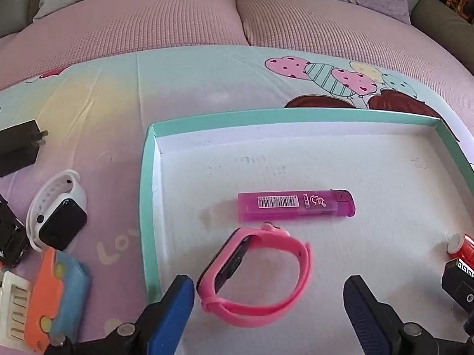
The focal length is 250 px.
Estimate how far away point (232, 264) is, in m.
0.13
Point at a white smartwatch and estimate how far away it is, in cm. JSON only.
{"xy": [56, 217], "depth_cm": 12.0}
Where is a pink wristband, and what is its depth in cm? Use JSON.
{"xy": [237, 314], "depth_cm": 12.5}
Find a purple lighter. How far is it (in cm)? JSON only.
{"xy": [292, 204], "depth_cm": 16.3}
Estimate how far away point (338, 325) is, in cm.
14.5
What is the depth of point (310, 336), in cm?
14.0
